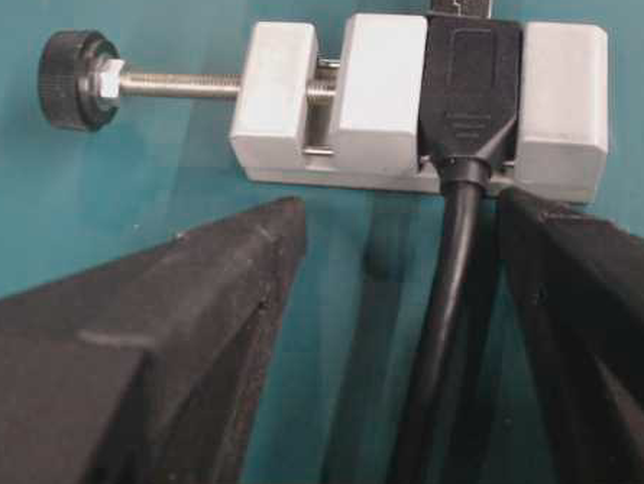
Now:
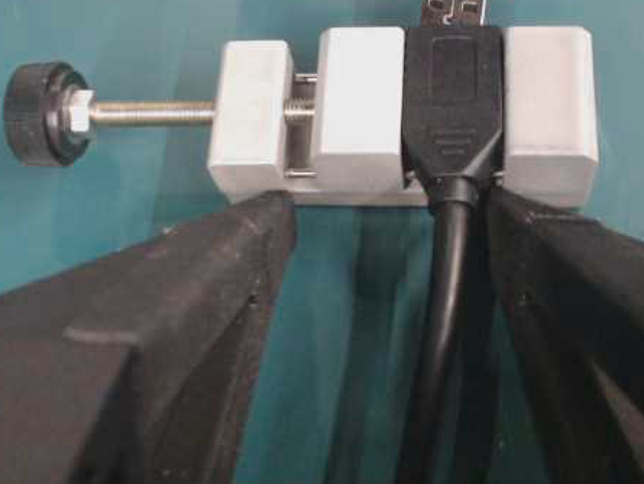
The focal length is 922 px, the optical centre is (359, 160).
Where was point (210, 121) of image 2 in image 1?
[235, 95]
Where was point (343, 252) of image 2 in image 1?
[355, 227]
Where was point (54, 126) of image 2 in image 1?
[85, 91]
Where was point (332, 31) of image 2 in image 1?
[357, 17]
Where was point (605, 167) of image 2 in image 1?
[612, 157]
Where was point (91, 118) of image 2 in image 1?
[121, 86]
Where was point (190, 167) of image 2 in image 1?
[212, 139]
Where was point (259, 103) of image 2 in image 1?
[283, 81]
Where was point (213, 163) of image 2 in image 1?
[235, 134]
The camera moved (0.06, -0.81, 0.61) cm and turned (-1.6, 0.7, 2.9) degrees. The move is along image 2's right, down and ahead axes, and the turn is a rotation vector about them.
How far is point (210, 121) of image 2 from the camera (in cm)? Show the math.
Match in image 1: (235, 95)
Lens distortion: small
Without the rotation = (235, 95) rotated by (1.6, -0.7, -2.9) degrees = (219, 76)
Shift in y = 76 - 121 = -45 px
Pixels from centre = 76 - 160 = -84 px
Depth = (focal length * move down - pixels from centre * move ahead) / shift = (922 * (-0.81) - (-84) * 0.61) / (-45) = (-746.82 - (-51.24)) / (-45) = -695.58 / (-45) = 15.5 cm
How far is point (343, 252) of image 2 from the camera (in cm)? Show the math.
Match in image 1: (355, 227)
Lens distortion: small
Without the rotation = (355, 227) rotated by (1.6, -0.7, -2.9) degrees = (346, 202)
Shift in y = 202 - 252 = -50 px
Pixels from centre = 202 - 160 = 42 px
Depth = (focal length * move down - pixels from centre * move ahead) / shift = (922 * (-0.81) - 42 * 0.61) / (-50) = (-746.82 - 25.62) / (-50) = -772.44 / (-50) = 15.4 cm
